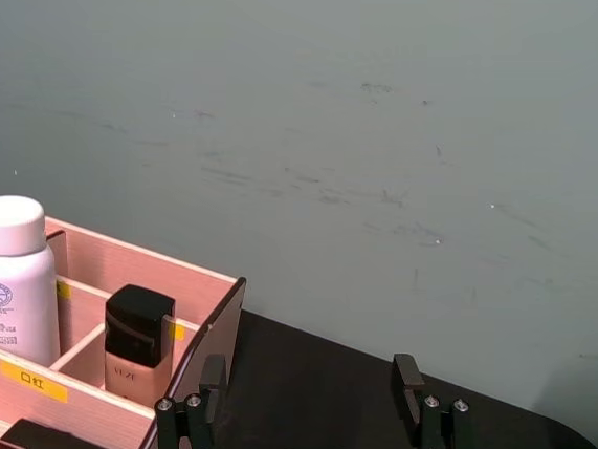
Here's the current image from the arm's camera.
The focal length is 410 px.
> i need the depth for the dark-capped bottle at (135,335)
(in centimetres)
The distance from the camera to the dark-capped bottle at (135,335) is 25.6 centimeters.
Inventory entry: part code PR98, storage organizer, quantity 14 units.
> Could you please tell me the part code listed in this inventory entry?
The part code listed is PR98.
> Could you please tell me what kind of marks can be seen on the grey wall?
Dark scuffs and scratches
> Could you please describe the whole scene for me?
A divided pinkish wooden organizer holding a few containers stands on a black surface at the lower left. Behind it is a plain grey wall, and two black gripper fingers reach in from the bottom edge.
> Depth reading at the spot at pixel (307,442)? (in centimetres)
The distance from the camera to the spot at pixel (307,442) is 35.7 centimeters.
> How far off is the white bottle at (12,278) from the dark-capped bottle at (135,335)? (in centimetres)
A string stretched from the dark-capped bottle at (135,335) to the white bottle at (12,278) would measure 8.1 centimeters.
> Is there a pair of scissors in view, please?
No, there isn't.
